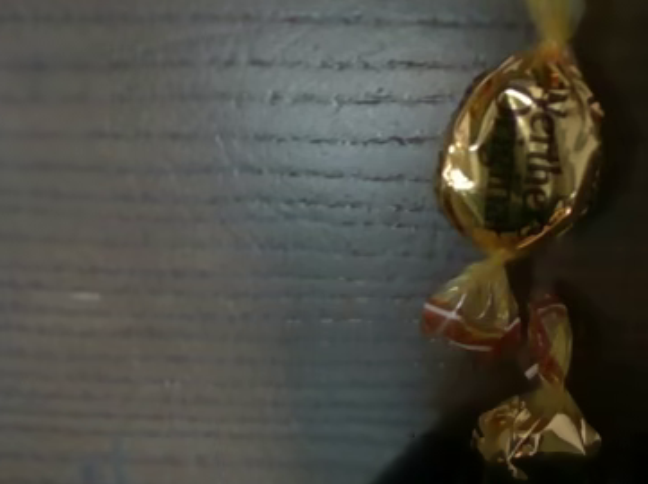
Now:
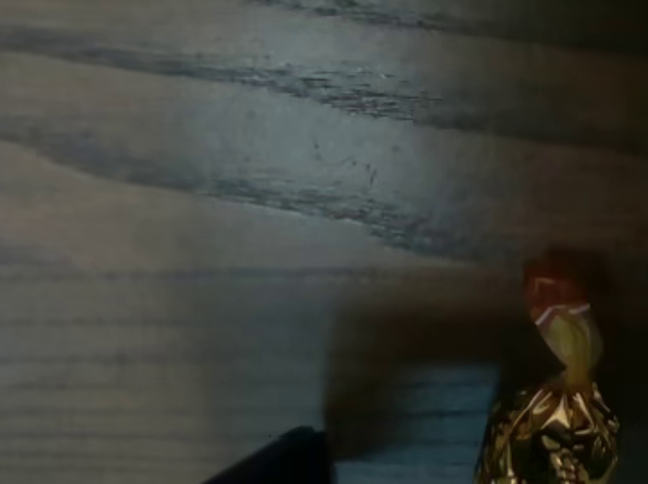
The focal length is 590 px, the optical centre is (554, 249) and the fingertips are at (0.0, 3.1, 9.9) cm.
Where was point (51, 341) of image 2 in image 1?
out of view
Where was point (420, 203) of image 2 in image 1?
out of view
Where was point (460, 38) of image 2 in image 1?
out of view
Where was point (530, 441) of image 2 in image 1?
[494, 99]
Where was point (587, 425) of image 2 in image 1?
[564, 88]
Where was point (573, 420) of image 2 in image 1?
[547, 85]
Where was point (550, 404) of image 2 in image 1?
[521, 65]
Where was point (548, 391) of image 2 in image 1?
[520, 58]
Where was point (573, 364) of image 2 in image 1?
[548, 21]
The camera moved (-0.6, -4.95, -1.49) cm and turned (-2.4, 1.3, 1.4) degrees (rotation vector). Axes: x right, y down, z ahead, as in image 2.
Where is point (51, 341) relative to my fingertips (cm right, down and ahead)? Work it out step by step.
Same point in image 1: out of view, so can't triangulate
Estimated depth ~ 9.8 cm
Right of the camera = (x - centre x) * depth / focal length = (51 - 554) * 9.8 / 590 = -8.4 cm
Down from the camera = (y - centre y) * depth / focal length = (341 - 249) * 9.8 / 590 = 1.5 cm
Offset = (right, down, depth) - fingertips = (-8.4, 1.5, 9.8) - (0.0, 3.1, 9.9) = (-8.4, -1.6, -0.1) cm
If I closed now, would that point be between the fingertips? no
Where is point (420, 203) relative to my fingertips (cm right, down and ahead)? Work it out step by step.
Same point in image 1: out of view, so can't triangulate
Estimated depth ~ 9.3 cm
Right of the camera = (x - centre x) * depth / focal length = (420 - 554) * 9.3 / 590 = -2.1 cm
Down from the camera = (y - centre y) * depth / focal length = (203 - 249) * 9.3 / 590 = -0.7 cm
Offset = (right, down, depth) - fingertips = (-2.1, -0.7, 9.3) - (0.0, 3.1, 9.9) = (-2.1, -3.8, -0.6) cm
If I closed now, would that point be between the fingertips? no
